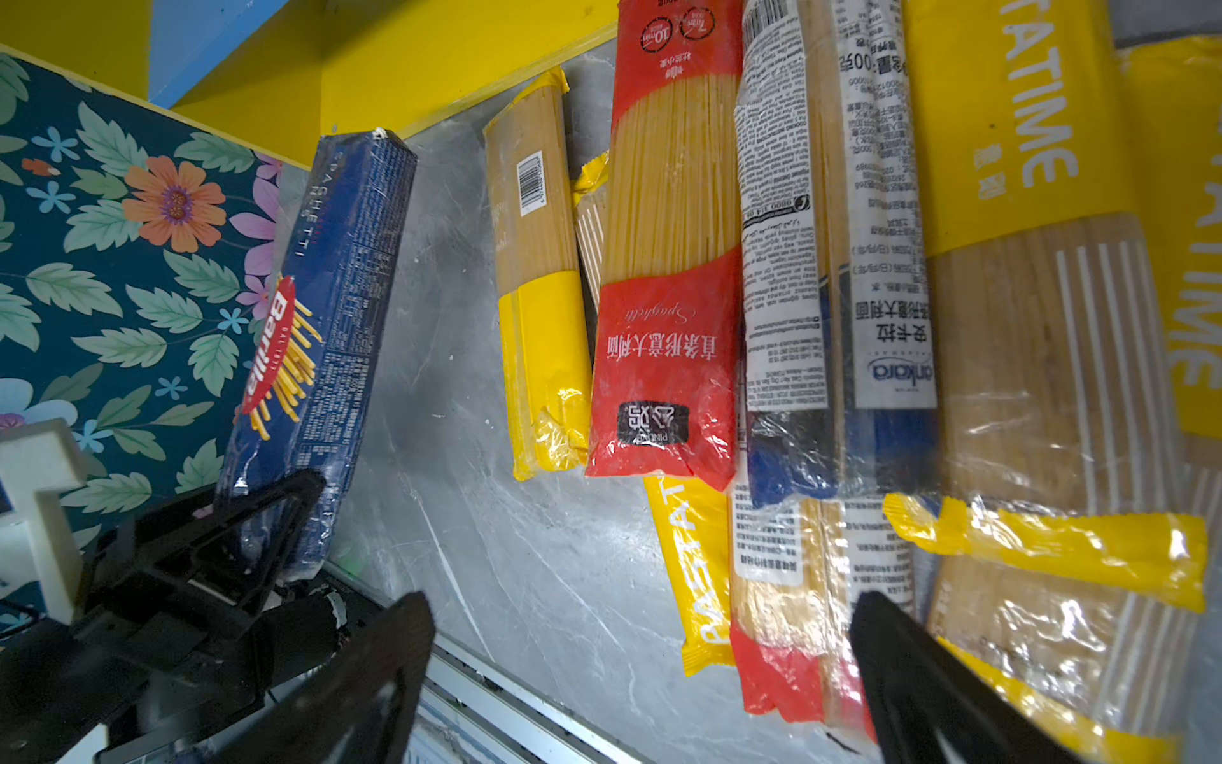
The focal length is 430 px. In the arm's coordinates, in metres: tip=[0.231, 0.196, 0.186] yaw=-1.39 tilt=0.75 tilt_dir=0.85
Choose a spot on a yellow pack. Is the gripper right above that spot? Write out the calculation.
Yellow pack: at (1020, 147)
Where the gripper would land: (765, 506)
Offset right in the picture ≈ 0.102 m
Offset up in the picture ≈ 0.138 m
Picture right, in the arm's axes = (cos(yaw), sin(yaw)) = (cos(-1.39), sin(-1.39)) = (0.180, -0.984)
Picture up, in the arm's axes = (-sin(yaw), cos(yaw)) = (0.984, 0.180)
Move = offset right × picture right + offset up × picture up = 0.102 × (0.180, -0.984) + 0.138 × (0.984, 0.180) = (0.154, -0.076) m
Goal = tip + move = (0.231, 0.196) + (0.154, -0.076) = (0.385, 0.120) m
Distance to move = √(0.154² + (-0.076)²) = 0.172 m
Lined up (within 0.02 m)? 0.172 ≥ 0.02, so no
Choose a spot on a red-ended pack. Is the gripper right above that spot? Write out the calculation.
Red-ended pack: at (672, 263)
Where the gripper would land: (765, 506)
Offset right in the picture ≈ -0.045 m
Offset up in the picture ≈ 0.115 m
Picture right, in the arm's axes = (cos(yaw), sin(yaw)) = (cos(-1.39), sin(-1.39)) = (0.180, -0.984)
Picture up, in the arm's axes = (-sin(yaw), cos(yaw)) = (0.984, 0.180)
Move = offset right × picture right + offset up × picture up = -0.045 × (0.180, -0.984) + 0.115 × (0.984, 0.180) = (0.105, 0.065) m
Goal = tip + move = (0.231, 0.196) + (0.105, 0.065) = (0.336, 0.261) m
Distance to move = √(0.105² + 0.065²) = 0.123 m
Lined up (within 0.02 m)? 0.123 ≥ 0.02, so no
